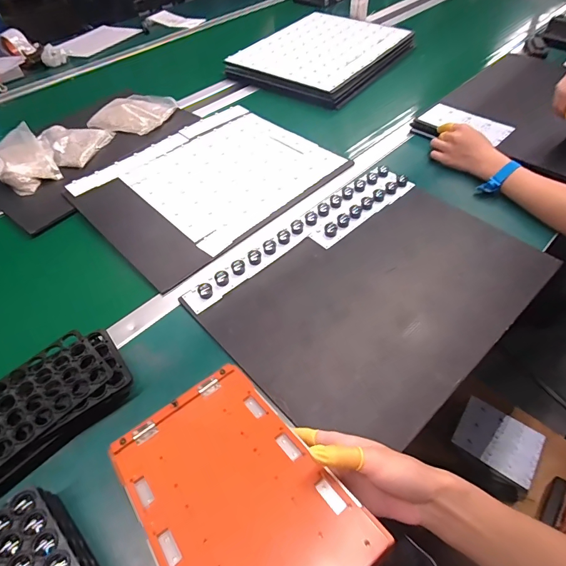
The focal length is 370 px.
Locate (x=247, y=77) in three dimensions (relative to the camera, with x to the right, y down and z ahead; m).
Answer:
(-0.096, -0.553, 1.008)

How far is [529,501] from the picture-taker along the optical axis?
876mm

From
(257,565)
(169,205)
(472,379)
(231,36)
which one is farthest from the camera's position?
(231,36)

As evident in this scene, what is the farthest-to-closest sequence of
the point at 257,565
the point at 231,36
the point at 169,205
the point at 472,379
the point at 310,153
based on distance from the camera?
the point at 231,36 > the point at 472,379 > the point at 310,153 > the point at 169,205 > the point at 257,565

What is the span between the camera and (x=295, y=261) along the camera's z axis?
2.000ft

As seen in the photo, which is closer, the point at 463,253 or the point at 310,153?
the point at 463,253

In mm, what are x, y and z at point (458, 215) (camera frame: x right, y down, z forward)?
(308, -119, 673)

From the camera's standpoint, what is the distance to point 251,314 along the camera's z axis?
548mm

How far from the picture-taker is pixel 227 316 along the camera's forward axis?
545mm

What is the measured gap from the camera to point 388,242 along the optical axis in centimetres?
64.0

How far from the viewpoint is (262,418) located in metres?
0.401

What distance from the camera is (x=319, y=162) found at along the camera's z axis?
0.780 meters

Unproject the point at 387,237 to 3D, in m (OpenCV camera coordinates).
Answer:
(0.177, -0.078, 0.646)

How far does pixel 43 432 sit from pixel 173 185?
1.629 ft

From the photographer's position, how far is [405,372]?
488 millimetres

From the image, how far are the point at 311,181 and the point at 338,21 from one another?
2.631ft

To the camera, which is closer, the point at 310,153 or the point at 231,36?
the point at 310,153

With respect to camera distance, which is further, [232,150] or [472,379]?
[472,379]

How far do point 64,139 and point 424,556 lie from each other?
1025 millimetres

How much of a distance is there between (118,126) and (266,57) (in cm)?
45.6

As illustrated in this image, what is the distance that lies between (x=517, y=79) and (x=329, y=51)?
1.966 feet

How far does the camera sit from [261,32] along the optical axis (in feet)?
4.791

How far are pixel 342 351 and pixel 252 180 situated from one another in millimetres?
408
